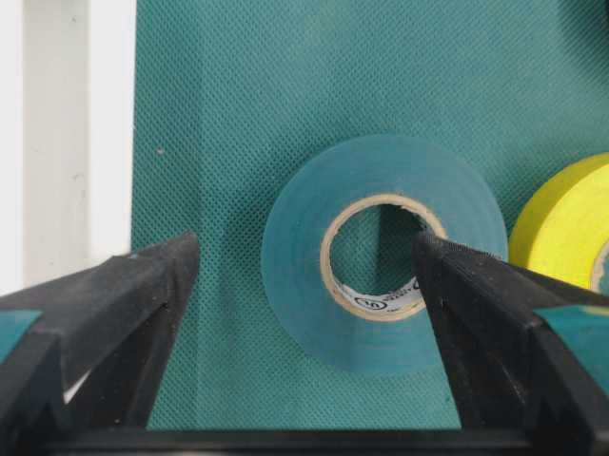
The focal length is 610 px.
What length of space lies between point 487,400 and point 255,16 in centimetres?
13.2

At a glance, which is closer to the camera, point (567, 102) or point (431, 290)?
point (431, 290)

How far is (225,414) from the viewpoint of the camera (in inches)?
8.14

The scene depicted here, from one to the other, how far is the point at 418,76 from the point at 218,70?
2.50 inches

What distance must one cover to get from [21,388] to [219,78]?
127mm

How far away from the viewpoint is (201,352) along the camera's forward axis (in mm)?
204

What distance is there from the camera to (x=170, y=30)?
0.192m

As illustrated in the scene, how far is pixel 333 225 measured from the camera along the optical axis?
0.180 meters

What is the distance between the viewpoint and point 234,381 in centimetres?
20.5

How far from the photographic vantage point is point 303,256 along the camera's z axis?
181 millimetres

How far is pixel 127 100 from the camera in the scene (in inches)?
5.97

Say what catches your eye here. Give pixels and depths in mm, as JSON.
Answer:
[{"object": "teal tape roll", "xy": [383, 253], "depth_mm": 196}]

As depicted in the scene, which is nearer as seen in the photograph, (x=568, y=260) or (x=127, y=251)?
(x=127, y=251)

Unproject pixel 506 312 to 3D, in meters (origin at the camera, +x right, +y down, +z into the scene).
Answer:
(0.036, 0.015, 0.108)

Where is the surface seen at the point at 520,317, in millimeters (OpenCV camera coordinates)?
(37, 15, 103)

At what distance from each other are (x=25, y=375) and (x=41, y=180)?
0.120 m

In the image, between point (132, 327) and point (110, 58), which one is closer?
point (132, 327)

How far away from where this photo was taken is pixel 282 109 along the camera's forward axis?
195 millimetres
